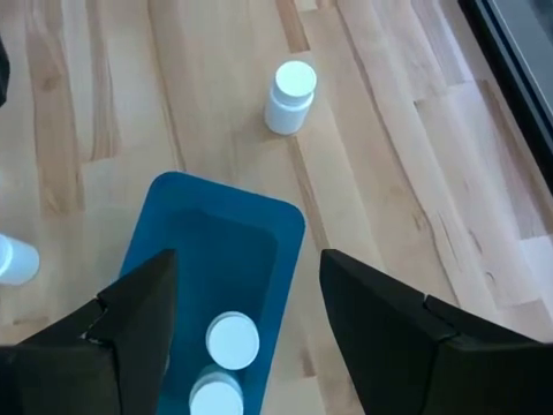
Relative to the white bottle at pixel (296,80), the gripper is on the left.
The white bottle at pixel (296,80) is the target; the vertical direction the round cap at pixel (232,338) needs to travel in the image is up.
